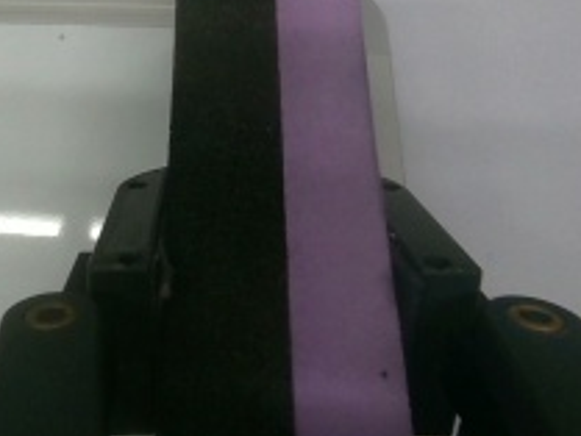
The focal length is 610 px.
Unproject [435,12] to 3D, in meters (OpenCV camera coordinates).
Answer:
(0.039, -0.057, 0.172)

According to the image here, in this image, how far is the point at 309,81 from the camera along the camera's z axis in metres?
0.08

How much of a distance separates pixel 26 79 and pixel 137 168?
0.04 m

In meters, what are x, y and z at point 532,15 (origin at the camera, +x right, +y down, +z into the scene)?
(0.066, -0.057, 0.176)

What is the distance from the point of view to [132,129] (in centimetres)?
13.5

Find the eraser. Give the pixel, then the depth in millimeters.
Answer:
(290,201), 79 millimeters

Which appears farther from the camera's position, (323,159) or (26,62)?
(26,62)

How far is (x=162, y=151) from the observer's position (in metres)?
0.13

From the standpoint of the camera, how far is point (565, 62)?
0.17 m

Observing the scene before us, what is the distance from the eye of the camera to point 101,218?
0.13m

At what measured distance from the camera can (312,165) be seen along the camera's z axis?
80mm

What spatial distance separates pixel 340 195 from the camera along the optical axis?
8.0cm

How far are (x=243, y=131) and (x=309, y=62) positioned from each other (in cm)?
1.4

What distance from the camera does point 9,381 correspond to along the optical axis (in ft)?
0.19

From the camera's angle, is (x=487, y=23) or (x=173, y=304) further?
(x=487, y=23)

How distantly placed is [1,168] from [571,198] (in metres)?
0.13

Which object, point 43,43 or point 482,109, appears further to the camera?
point 482,109

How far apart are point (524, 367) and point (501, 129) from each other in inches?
4.11
